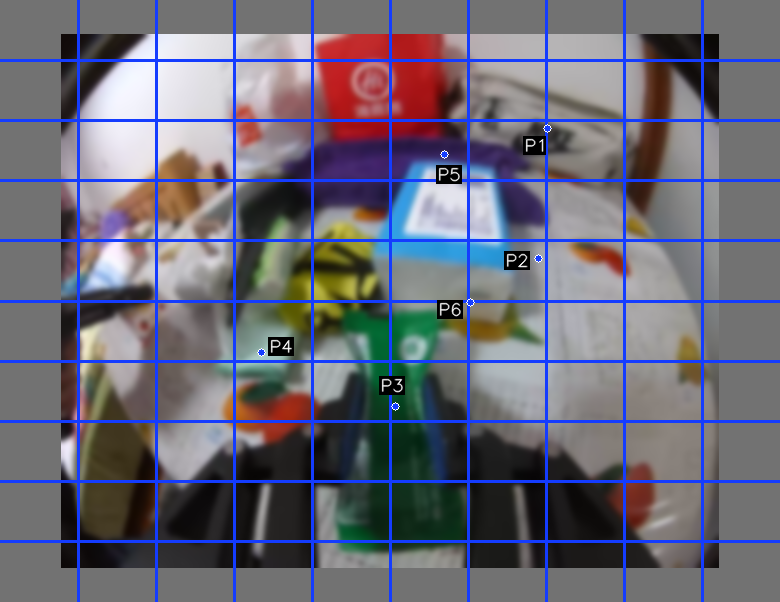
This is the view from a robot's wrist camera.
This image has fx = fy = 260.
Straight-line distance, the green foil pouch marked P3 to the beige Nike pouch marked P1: 48 cm.
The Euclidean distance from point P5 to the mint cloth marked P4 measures 42 cm.
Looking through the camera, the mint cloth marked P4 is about 18 cm away.
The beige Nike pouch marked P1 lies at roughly 31 cm from the camera.
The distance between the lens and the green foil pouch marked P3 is 11 cm.
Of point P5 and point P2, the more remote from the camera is point P5.
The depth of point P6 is 17 cm.
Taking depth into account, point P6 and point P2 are 11 cm apart.
